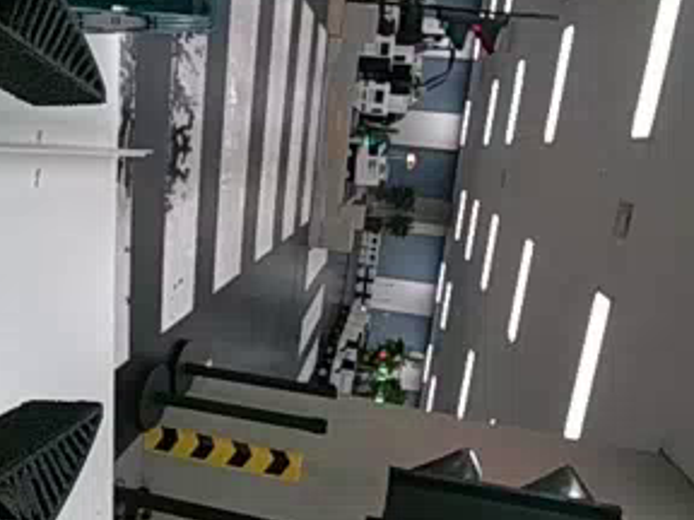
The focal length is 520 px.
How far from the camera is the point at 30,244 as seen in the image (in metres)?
0.46

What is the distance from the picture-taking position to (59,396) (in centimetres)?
53.9

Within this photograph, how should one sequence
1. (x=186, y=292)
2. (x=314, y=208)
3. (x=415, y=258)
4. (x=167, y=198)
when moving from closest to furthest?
1. (x=167, y=198)
2. (x=186, y=292)
3. (x=314, y=208)
4. (x=415, y=258)

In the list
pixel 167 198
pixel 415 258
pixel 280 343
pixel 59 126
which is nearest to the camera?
pixel 59 126

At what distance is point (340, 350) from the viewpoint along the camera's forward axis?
9.85 m

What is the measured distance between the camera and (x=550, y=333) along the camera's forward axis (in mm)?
5171

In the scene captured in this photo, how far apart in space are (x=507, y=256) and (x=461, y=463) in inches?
231.39

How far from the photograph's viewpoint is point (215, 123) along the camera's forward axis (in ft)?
9.50

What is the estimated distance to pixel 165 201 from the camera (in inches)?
94.43

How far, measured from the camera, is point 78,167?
0.52 m

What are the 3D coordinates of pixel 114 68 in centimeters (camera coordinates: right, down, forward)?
(-25.9, -21.4, 55.6)

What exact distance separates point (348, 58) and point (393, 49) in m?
2.14

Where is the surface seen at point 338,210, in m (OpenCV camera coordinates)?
(-0.137, -0.706, 7.485)

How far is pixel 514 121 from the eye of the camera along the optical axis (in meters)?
8.11

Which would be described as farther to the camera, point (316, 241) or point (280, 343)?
point (316, 241)

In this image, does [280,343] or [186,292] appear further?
[280,343]

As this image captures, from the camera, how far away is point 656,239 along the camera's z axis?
3440 millimetres

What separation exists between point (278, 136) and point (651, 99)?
8.954ft

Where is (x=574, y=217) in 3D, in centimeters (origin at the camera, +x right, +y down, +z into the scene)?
(207.4, -38.9, 498.6)

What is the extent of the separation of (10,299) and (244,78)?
310.9cm

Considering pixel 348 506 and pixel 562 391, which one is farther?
pixel 562 391

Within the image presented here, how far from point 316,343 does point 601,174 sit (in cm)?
552.8

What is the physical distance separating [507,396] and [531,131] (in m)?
3.37
